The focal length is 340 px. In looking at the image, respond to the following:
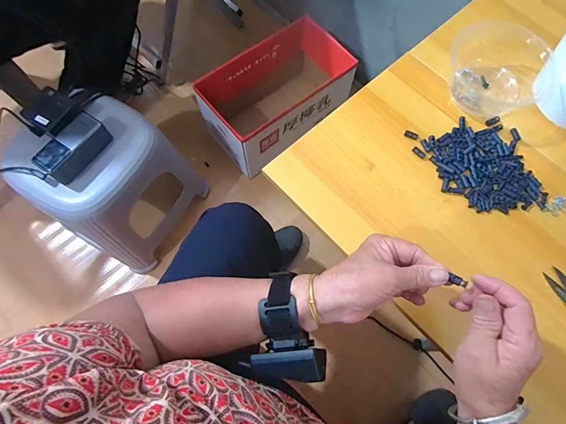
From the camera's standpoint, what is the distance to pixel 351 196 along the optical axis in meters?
0.432

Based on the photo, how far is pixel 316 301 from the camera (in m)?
0.299

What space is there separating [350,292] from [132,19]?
0.835 m

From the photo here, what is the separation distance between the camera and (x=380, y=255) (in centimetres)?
30.5

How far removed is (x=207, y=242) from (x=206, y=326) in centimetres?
16.9

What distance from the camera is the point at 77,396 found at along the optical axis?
0.621 feet

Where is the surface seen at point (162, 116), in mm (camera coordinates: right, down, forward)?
(-358, -287, 1051)

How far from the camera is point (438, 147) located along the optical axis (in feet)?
1.465

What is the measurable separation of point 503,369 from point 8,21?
0.909 meters

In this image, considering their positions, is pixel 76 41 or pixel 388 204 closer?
pixel 388 204

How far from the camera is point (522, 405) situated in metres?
0.265

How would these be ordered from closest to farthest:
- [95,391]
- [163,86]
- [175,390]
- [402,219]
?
[95,391], [175,390], [402,219], [163,86]

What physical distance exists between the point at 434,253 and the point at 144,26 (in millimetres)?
944

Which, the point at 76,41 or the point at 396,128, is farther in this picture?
the point at 76,41

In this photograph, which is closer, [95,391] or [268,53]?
[95,391]

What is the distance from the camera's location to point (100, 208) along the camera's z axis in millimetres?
652

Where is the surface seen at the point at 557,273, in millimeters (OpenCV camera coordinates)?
(320, 72, 388)

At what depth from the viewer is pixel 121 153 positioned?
66.7 cm

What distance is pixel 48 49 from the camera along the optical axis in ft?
3.368

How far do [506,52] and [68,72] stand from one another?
890 mm

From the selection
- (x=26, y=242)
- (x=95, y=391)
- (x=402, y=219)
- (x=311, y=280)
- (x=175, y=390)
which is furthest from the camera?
(x=26, y=242)

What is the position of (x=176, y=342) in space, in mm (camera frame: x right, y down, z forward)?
(-95, 118, 311)

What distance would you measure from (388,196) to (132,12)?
741mm
